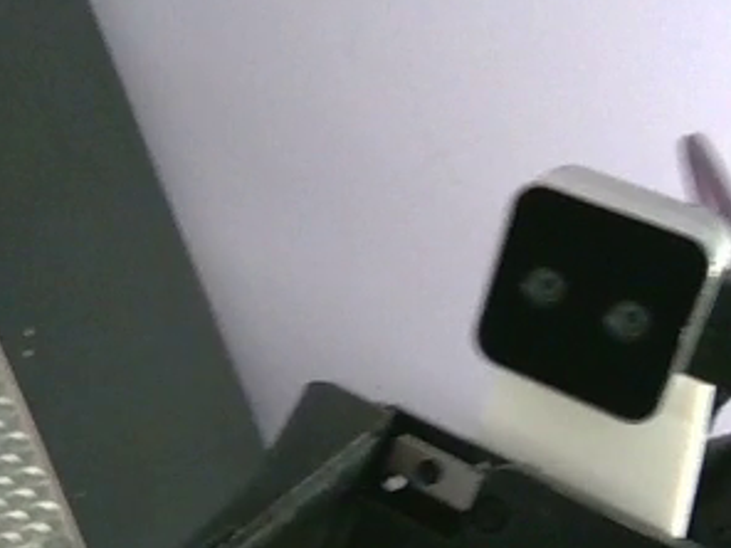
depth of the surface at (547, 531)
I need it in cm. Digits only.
18.9

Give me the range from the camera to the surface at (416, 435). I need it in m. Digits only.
0.207

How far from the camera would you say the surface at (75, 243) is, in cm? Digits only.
61.4

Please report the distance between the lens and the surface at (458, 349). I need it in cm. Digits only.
74.7

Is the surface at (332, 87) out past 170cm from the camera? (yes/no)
no

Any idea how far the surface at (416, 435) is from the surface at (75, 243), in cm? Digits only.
45.5

